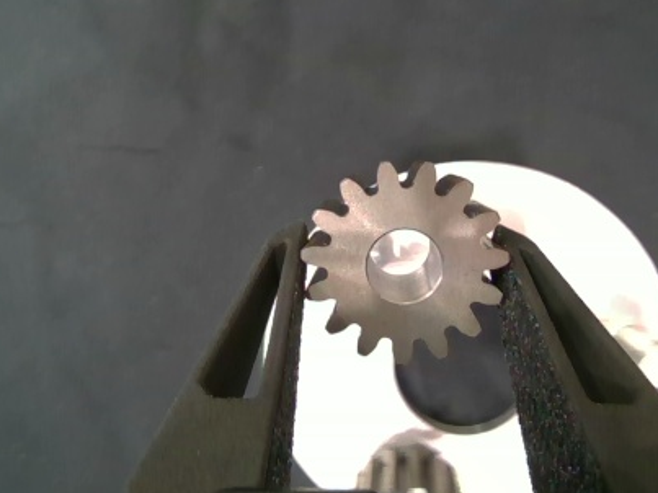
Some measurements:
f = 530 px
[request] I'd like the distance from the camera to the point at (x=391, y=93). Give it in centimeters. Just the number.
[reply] 18.0
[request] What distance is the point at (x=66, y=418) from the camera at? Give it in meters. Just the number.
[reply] 0.206
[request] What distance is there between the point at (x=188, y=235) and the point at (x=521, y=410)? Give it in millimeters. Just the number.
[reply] 133
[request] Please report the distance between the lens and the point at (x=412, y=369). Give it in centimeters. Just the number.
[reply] 18.9
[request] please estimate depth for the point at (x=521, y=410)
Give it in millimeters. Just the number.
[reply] 98
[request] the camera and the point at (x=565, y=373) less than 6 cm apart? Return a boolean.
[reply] false
